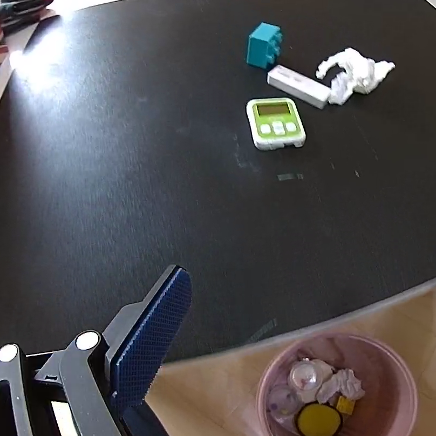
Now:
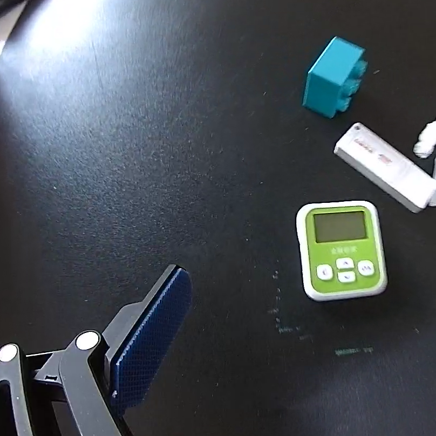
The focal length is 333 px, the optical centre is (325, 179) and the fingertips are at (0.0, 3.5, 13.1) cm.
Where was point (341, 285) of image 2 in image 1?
[277, 136]
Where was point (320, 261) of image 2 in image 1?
[262, 123]
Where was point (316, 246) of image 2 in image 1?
[259, 118]
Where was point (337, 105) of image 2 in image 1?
[266, 58]
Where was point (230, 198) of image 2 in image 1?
[204, 105]
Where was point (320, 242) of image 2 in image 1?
[261, 116]
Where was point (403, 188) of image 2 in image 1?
[310, 93]
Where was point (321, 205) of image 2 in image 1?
[260, 100]
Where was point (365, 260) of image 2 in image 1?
[290, 122]
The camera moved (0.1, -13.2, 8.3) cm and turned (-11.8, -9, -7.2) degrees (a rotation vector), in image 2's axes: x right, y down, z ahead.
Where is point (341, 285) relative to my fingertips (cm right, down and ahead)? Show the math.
Match in image 1: (277, 136)
Lens distortion: small
Corrected for the turn = (277, 136) rotated by (11.8, 9, 7.2) degrees = (339, 61)
Shift in y = 61 - 285 = -224 px
Pixels from centre = 61 - 179 = -118 px
Depth = (focal length * move down - pixels from centre * move ahead) / shift = (333 * (-13.2) - (-118) * 8.3) / (-224) = (-4395.6 - (-979.4)) / (-224) = -3416.2 / (-224) = 15.3 cm
Right of the camera ≈ 0.8 cm
Down from the camera ≈ 5.1 cm
From the fingertips = (right, down, depth) - fingertips = (0.8, 5.1, 15.3) - (0.0, 3.5, 13.1) = (0.8, 1.6, 2.2) cm
Would closing now pinch that exact spot? no
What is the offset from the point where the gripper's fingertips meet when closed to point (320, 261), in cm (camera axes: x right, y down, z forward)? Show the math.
Match in image 1: (262, 123)
Lens distortion: small
Corrected for the turn = (262, 123) rotated by (11.8, 9, 7.2) degrees = (325, 46)
Shift in y = 46 - 261 = -215 px
Pixels from centre = 46 - 179 = -133 px
Depth = (focal length * move down - pixels from centre * move ahead) / shift = (333 * (-13.2) - (-133) * 8.3) / (-215) = (-4395.6 - (-1103.9)) / (-215) = -3291.7 / (-215) = 15.3 cm
Right of the camera = (x - centre x) * depth / focal length = (320 - 325) * 15.3 / 333 = -0.2 cm
Down from the camera = (y - centre y) * depth / focal length = (261 - 179) * 15.3 / 333 = 3.8 cm
From the fingertips = (right, down, depth) - fingertips = (-0.2, 3.8, 15.3) - (0.0, 3.5, 13.1) = (-0.2, 0.3, 2.2) cm
Would closing now pinch that exact spot? no
